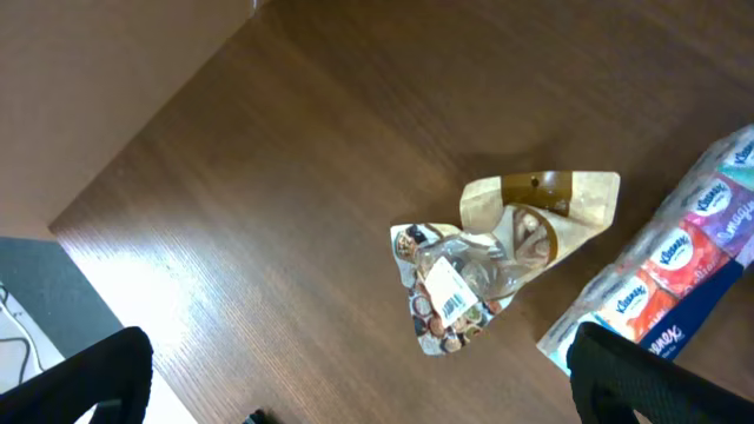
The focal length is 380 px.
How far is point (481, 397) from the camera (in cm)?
37.0
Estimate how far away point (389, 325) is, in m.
0.396
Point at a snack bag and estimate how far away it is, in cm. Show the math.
Position in the image: (533, 213)
Endpoints: (409, 297), (619, 179)
Size in pixels = sqrt((619 - 409)^2 + (297 - 179)^2) = 241 px
Physical size ≈ 20.5 cm
Distance = focal length * physical size / size in pixels = 380 * 20.5 / 241 = 32.3 cm
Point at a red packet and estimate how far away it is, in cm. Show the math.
Position in the image: (687, 258)
Endpoints: (661, 283), (707, 237)
Size in pixels = sqrt((707 - 661)^2 + (283 - 237)^2) = 65 px
Physical size ≈ 5.4 cm
Distance = focal length * physical size / size in pixels = 380 * 5.4 / 65 = 31.6 cm
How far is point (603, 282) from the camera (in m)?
0.346
